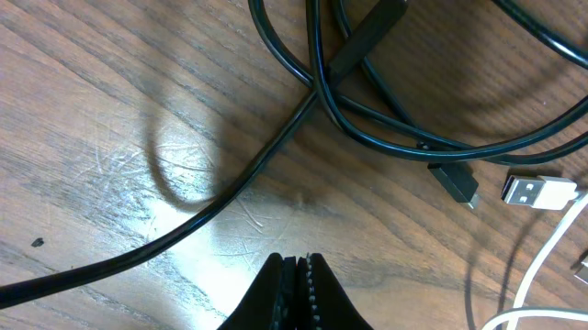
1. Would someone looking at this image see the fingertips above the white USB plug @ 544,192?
no
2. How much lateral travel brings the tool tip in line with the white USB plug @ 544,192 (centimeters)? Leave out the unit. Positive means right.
+10.6
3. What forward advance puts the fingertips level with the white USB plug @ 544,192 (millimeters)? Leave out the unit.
36
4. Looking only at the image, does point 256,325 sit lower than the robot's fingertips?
yes
